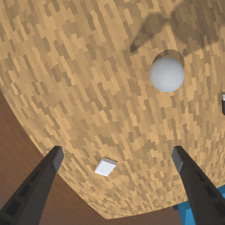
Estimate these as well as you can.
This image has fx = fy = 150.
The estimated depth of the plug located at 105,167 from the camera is 331 mm.
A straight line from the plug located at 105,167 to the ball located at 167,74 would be 249 mm long.
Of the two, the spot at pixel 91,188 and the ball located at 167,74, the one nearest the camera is the ball located at 167,74.
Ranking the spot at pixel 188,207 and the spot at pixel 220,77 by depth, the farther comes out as the spot at pixel 188,207.
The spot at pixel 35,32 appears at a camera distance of 208 mm.
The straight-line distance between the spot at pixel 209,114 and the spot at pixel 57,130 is 337 mm.
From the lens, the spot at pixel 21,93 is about 260 mm away.
